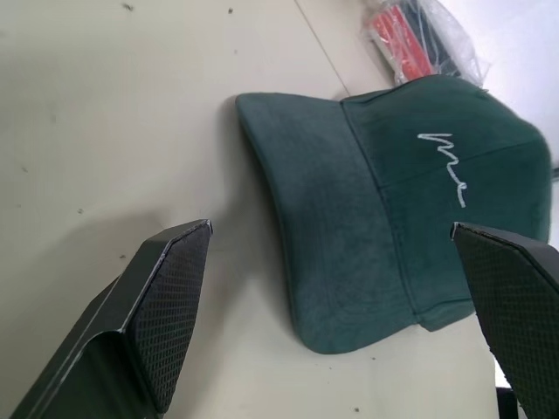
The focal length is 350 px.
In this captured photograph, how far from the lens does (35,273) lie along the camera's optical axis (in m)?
0.090

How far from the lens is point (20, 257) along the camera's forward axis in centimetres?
8.9

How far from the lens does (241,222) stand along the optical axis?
6.43 inches

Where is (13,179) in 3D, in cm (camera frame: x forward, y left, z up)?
(9.5, 7.3, 0.8)

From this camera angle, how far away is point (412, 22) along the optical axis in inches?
17.41

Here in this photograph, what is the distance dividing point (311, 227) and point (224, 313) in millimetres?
58

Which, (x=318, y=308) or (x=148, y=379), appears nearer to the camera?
(x=148, y=379)

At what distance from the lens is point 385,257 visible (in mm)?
187

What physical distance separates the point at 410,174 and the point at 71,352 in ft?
0.608

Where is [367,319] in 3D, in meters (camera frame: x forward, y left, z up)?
(0.181, -0.049, -0.058)

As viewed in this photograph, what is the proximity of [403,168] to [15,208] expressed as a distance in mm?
181

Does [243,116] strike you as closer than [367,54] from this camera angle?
Yes

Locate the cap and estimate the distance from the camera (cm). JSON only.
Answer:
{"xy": [393, 201], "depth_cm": 19.5}

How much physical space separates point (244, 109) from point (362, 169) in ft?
0.246

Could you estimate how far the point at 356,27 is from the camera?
0.446 m

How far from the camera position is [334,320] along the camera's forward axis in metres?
0.168

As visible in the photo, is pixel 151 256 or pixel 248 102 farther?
pixel 248 102

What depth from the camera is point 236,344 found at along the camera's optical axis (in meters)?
0.131
